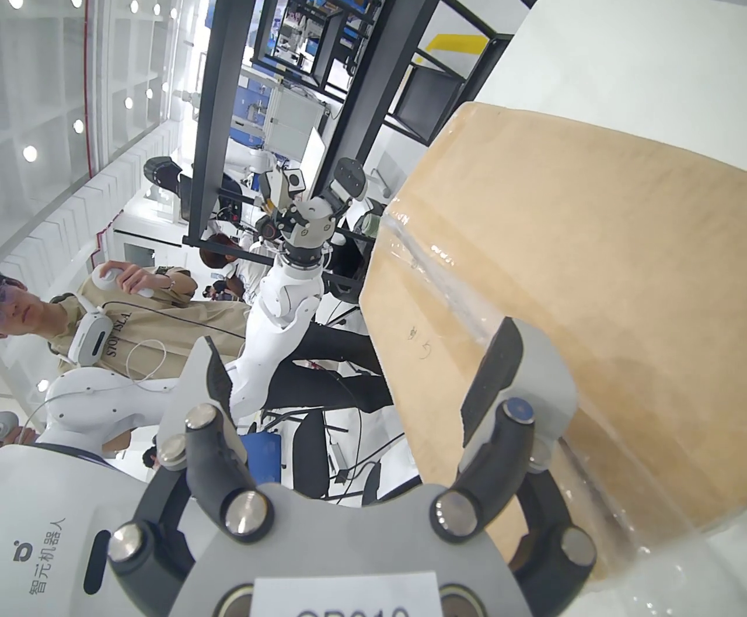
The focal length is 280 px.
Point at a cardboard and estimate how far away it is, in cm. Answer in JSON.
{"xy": [610, 241], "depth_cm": 12.1}
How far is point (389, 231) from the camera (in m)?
0.297
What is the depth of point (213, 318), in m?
0.866
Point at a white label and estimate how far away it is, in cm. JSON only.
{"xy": [393, 594], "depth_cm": 4.6}
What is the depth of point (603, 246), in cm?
12.3
